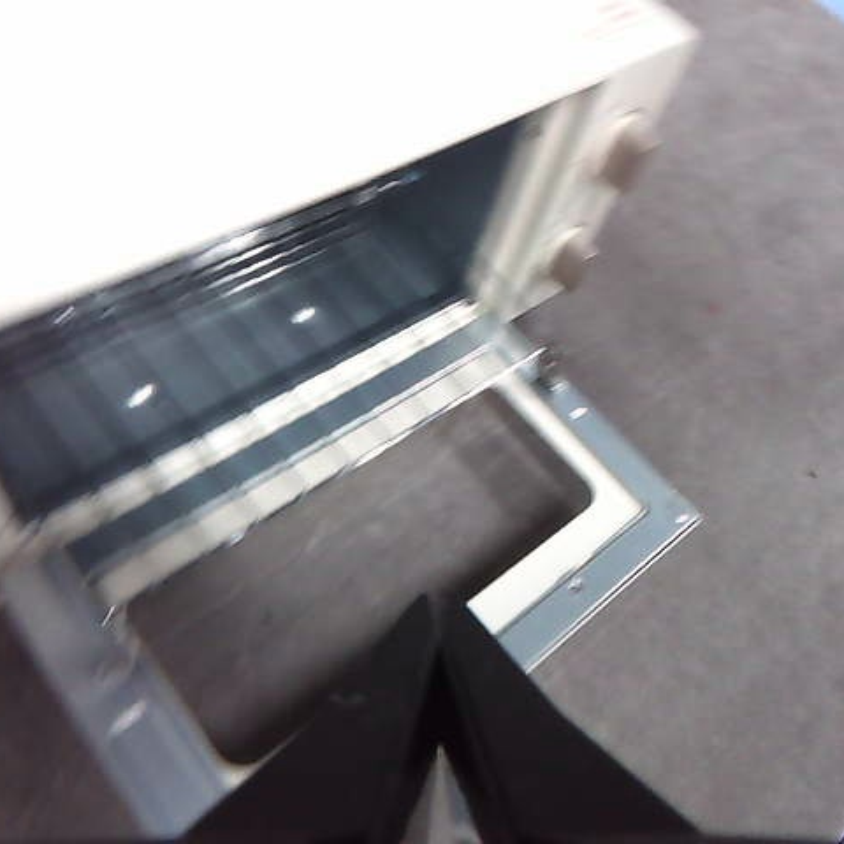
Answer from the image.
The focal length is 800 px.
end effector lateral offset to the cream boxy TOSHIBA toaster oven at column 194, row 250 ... left by 2.9 inches
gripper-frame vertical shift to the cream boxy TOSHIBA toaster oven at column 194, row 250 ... up by 1.4 inches
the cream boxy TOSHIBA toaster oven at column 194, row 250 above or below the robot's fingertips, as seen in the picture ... above
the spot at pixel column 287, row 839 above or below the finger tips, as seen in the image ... below
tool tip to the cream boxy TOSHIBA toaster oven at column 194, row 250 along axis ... 5.4 inches
